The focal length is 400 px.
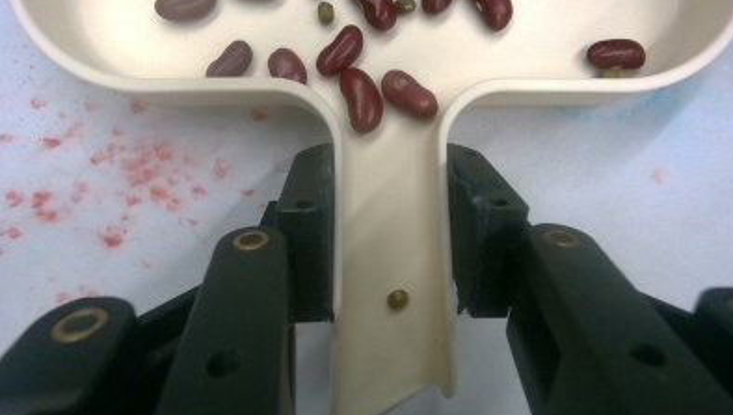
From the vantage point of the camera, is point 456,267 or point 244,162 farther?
point 244,162

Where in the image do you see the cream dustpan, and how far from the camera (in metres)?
[389, 168], 0.096 metres

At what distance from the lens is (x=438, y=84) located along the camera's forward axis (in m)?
0.10

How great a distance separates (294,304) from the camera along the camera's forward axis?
0.07 meters

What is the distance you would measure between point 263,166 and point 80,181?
0.05 meters

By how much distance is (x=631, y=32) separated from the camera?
0.337 feet

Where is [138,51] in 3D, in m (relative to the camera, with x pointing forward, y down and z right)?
(0.095, -0.038, -0.055)

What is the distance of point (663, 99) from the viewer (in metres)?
0.11

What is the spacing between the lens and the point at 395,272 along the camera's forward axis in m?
0.10

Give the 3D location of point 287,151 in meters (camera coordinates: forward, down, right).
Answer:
(0.108, -0.015, -0.021)

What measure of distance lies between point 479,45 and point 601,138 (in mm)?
45

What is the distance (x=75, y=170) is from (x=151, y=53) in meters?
0.04

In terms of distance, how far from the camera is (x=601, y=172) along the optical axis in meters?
0.11

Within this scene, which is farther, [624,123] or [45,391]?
[624,123]

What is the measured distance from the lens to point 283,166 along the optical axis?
0.351 feet

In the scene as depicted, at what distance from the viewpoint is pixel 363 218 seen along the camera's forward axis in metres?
0.10

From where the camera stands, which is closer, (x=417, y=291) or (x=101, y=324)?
(x=101, y=324)
